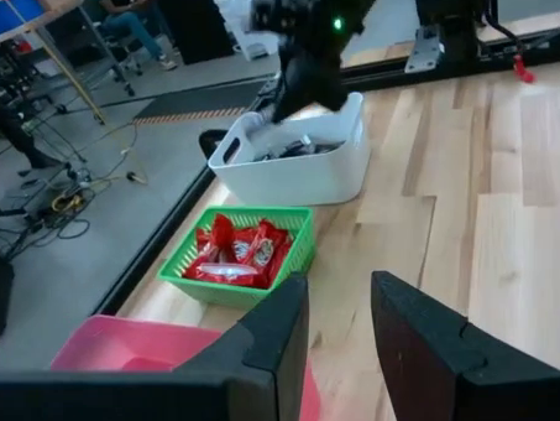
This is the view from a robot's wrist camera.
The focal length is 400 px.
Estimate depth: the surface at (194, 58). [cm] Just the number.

481

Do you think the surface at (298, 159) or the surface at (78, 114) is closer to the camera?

surface at (298, 159)

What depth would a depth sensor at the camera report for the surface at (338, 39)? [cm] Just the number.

41

